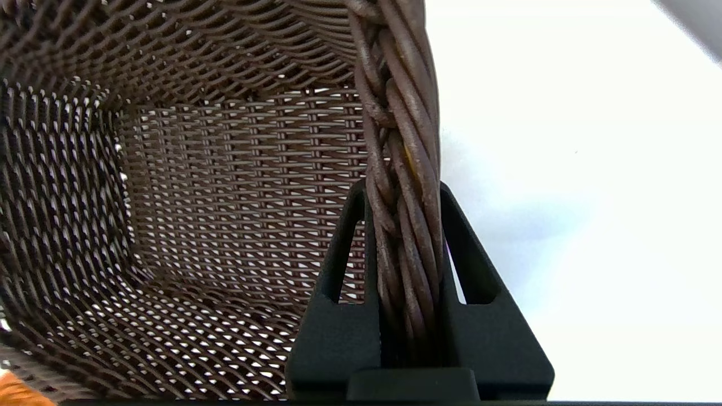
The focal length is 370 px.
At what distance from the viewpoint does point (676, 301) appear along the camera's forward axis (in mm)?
252

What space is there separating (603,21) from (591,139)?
85 millimetres

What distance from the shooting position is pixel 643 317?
257 mm

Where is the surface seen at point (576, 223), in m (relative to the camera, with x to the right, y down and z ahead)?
(0.158, 0.013, 0.268)

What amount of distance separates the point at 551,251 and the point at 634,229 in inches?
2.24

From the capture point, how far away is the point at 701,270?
9.76 inches

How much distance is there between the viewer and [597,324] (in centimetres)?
26.4

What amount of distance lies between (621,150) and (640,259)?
0.08 meters

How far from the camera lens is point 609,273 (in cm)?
26.2

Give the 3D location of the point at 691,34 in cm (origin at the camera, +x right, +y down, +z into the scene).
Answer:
(22.5, -11.7, 24.9)

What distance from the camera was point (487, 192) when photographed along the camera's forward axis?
28.4cm

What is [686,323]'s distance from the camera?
9.85 inches

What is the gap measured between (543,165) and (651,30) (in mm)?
116

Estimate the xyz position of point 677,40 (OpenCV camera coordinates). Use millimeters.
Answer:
(218, -114, 250)

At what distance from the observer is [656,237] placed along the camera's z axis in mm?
254

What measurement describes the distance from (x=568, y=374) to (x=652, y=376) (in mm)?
53

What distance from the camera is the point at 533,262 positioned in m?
0.28

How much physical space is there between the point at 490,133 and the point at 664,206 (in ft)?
0.42
